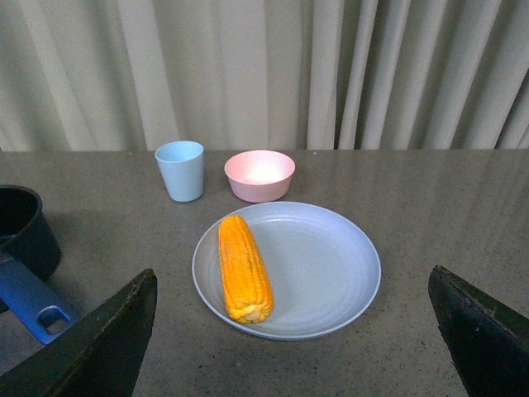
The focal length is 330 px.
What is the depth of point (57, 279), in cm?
40.8
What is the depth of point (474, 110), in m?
0.684
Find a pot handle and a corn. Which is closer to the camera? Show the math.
Pot handle: pixel (29, 301), depth: about 27.0 cm
Corn: pixel (244, 266), depth: about 36.0 cm
Comparison: 27.0 < 36.0
Closer to the camera: pot handle
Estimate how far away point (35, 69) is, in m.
0.647
